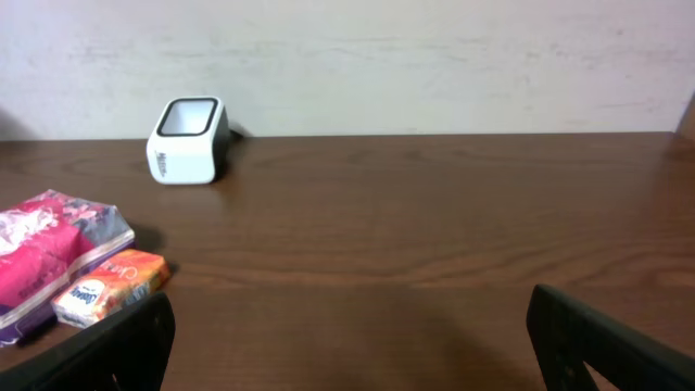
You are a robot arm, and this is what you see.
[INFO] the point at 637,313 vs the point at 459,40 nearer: the point at 637,313
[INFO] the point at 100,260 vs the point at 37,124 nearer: the point at 100,260
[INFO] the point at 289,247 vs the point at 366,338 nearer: the point at 366,338
